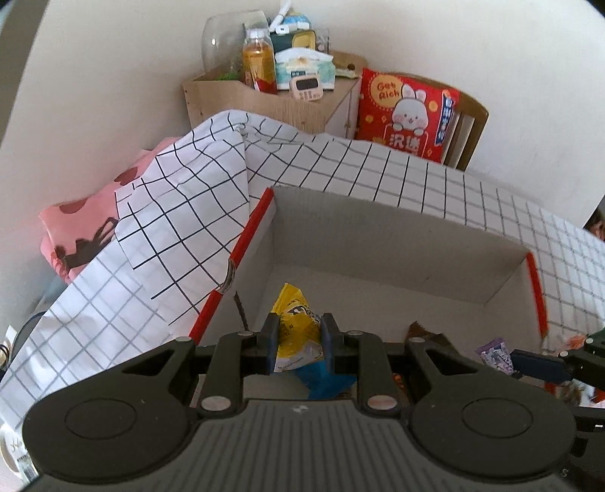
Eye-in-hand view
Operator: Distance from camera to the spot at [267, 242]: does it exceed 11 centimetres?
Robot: yes
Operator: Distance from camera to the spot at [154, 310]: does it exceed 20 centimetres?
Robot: yes
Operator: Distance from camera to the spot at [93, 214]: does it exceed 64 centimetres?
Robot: no
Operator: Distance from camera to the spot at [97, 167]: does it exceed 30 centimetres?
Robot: yes
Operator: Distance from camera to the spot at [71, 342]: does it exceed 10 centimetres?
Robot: yes
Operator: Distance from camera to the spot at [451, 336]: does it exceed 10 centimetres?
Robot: yes
